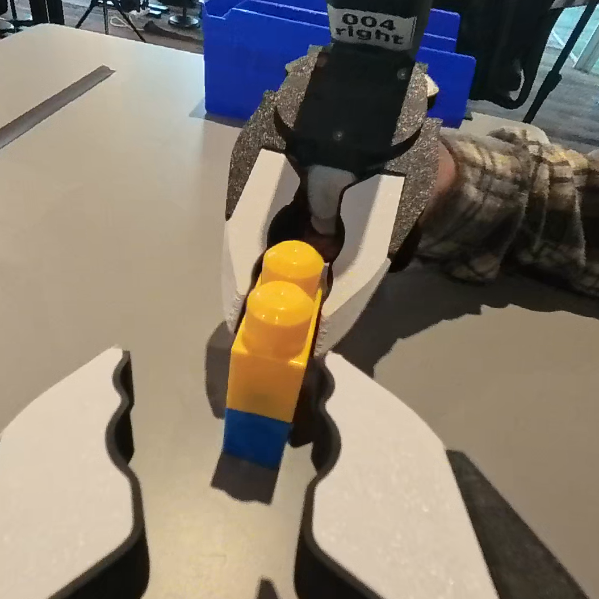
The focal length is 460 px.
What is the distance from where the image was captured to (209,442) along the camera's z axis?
23.1 centimetres

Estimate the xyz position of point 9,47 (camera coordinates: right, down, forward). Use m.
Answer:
(-0.395, -0.331, 0.637)

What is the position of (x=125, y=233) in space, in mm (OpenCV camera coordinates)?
(-141, -51, 364)

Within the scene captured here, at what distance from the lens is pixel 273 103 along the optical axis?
10.12 inches

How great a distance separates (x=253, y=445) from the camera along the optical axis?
0.715 feet

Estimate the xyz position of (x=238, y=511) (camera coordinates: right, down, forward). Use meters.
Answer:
(-0.030, 0.103, 0.204)

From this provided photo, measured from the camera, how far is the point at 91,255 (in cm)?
33.2

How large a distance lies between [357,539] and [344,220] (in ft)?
0.59

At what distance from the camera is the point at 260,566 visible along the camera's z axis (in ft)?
0.61

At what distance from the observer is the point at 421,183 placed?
24.1 centimetres

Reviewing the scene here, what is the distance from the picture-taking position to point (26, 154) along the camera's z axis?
42.8 centimetres

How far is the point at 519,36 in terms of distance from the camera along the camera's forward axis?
6.283 feet

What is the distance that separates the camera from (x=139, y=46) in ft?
2.43
